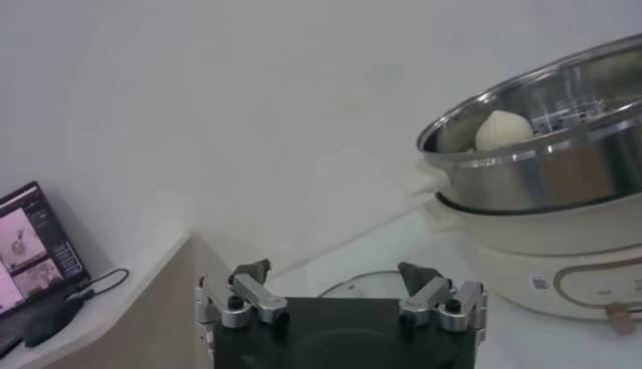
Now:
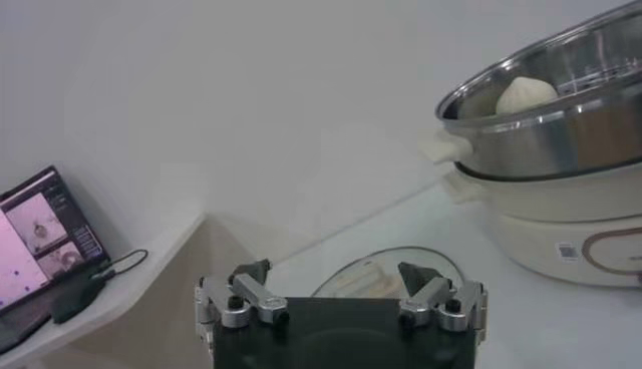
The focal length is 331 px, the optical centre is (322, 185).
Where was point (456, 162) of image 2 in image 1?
[436, 193]
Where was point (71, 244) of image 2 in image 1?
[50, 261]
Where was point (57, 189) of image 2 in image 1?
[39, 204]
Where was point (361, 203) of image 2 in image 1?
[346, 224]
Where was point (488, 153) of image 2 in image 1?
[464, 187]
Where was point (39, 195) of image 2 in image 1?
[19, 210]
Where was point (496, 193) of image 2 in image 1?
[472, 224]
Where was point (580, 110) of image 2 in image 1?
[550, 151]
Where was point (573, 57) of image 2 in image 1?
[545, 93]
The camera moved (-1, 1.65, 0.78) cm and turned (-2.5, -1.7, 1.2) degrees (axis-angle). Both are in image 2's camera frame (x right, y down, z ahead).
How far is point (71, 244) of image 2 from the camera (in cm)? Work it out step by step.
Match in image 1: (50, 261)
Lens distortion: small
With the camera's turn undone = (50, 261) rotated by (2.5, 1.7, -1.2) degrees = (70, 250)
Shift in y = 250 - 244 = 6 px, too small to triangulate
Depth: about 76.5 cm
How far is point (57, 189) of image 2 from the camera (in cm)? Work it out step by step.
Match in image 1: (39, 204)
Lens distortion: small
With the camera's turn undone = (39, 204) rotated by (2.5, 1.7, -1.2) degrees = (56, 195)
Shift in y = 195 - 189 = 6 px, too small to triangulate
Depth: about 73.7 cm
